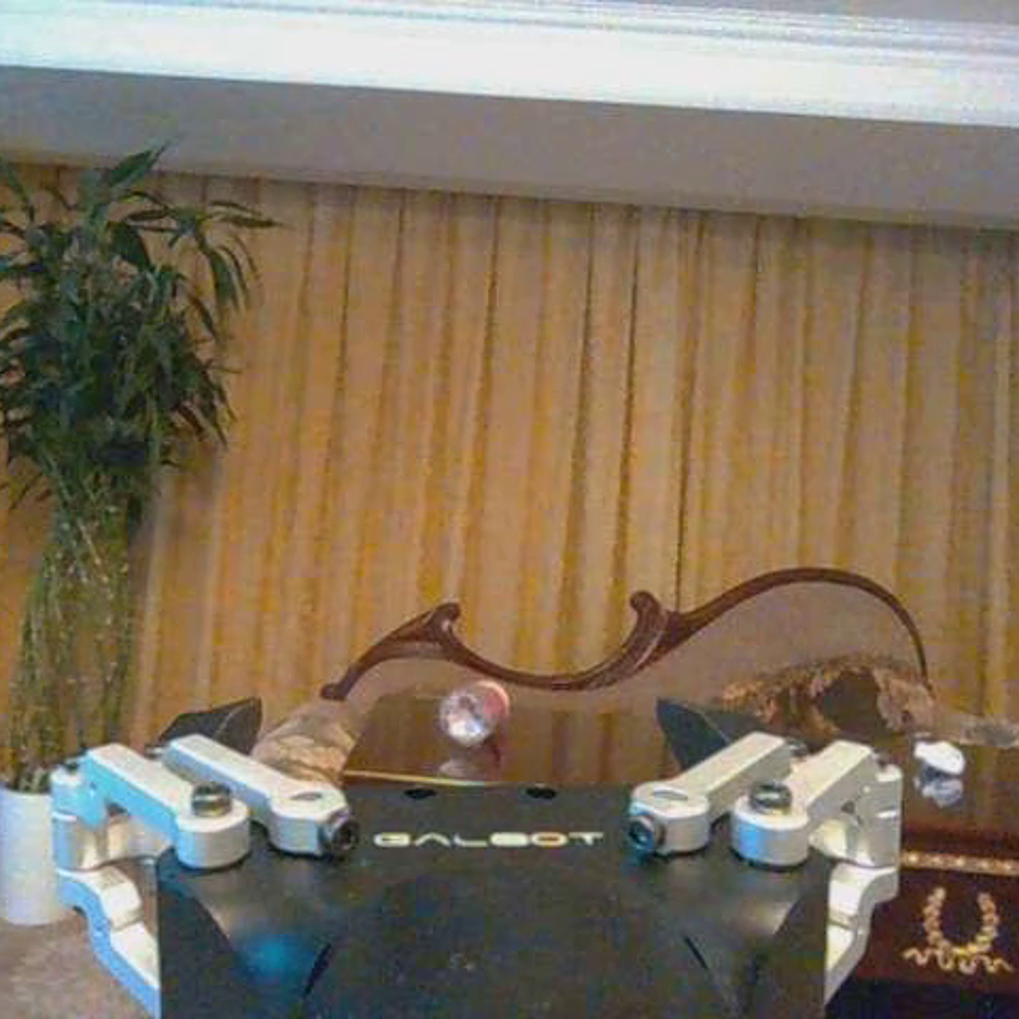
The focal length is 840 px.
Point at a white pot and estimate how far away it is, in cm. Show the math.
Location: (22, 816)
Endpoints: (21, 792), (34, 925)
Size in pixels = √((34 − 21)² + (925 − 792)²) = 134 px
Actual size ≈ 35.4 cm
Depth = focal length × actual size ÷ size in pixels = 840 × 35.4 ÷ 134 = 221.9 cm
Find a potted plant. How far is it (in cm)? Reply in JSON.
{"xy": [98, 370], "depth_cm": 222.4}
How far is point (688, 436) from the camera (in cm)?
296.0
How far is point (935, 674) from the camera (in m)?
2.879
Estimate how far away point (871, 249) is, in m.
2.990
